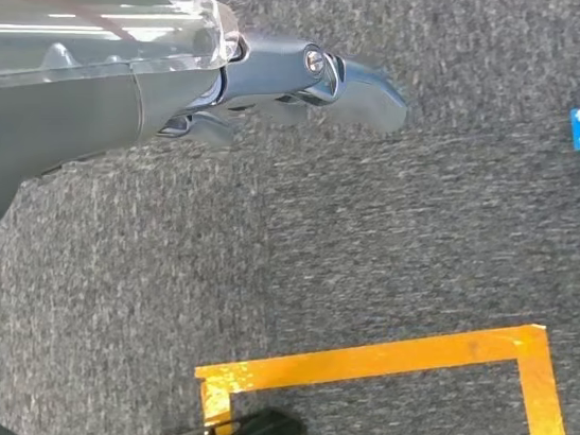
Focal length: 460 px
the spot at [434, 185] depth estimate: 0.632 m.
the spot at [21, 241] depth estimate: 0.732 m.
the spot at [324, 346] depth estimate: 0.628 m.
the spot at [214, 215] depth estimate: 0.681 m.
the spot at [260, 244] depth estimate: 0.664 m.
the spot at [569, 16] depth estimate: 0.631 m.
